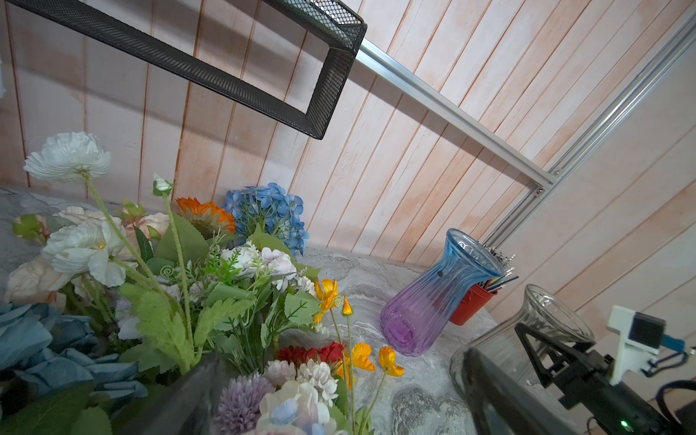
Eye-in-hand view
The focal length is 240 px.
Q1. Suppose the picture is spun 180°: on which side of the tinted vase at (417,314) does the leaf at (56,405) land, right or left?
A1. right

Q2. If a sheet were pulled sideways across the picture so it covered the leaf before the tinted vase, which side would it come from, left or right?
A2. left

